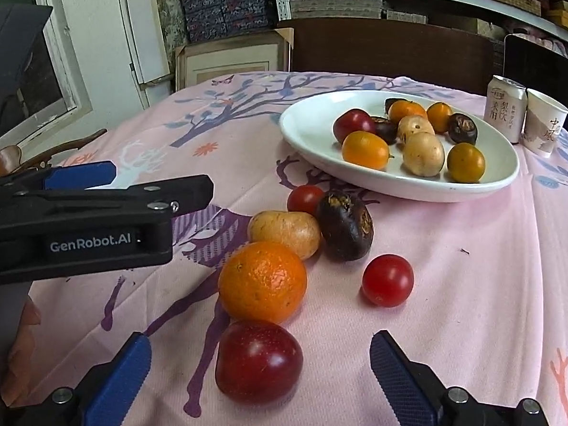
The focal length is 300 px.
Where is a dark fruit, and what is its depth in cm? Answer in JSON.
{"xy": [343, 216], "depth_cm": 16.4}
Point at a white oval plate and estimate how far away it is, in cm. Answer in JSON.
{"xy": [306, 123], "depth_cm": 31.0}
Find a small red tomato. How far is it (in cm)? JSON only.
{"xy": [388, 276], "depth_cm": 14.5}
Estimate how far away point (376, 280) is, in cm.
14.7
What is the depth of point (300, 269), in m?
0.15
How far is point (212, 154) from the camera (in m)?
0.32
